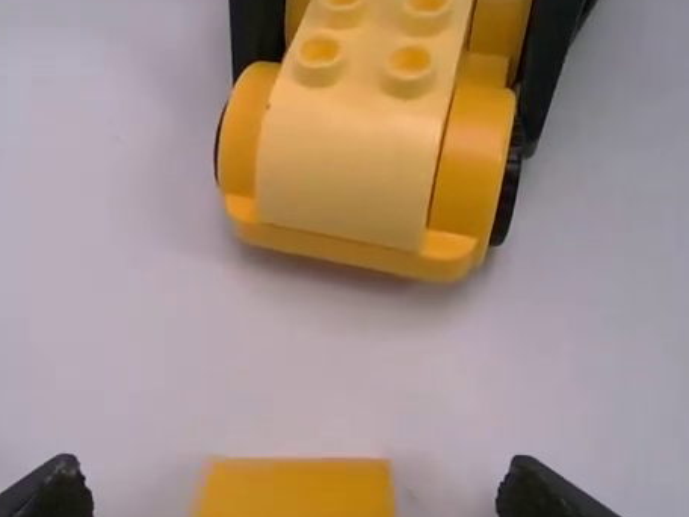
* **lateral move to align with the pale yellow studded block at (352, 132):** 0.5 inches to the right
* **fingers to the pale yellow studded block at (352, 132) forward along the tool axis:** 1.5 inches
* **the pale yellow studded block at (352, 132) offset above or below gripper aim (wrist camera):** 1.9 inches up
